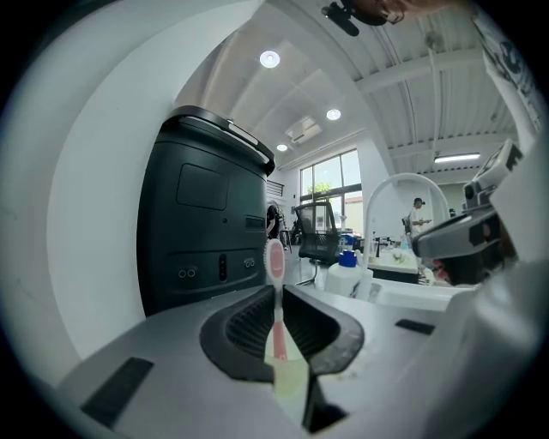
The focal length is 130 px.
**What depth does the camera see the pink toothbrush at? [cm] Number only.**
10.4

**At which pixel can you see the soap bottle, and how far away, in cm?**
(346,273), 19.3 cm

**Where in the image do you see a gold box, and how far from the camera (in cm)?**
can't see any gold box

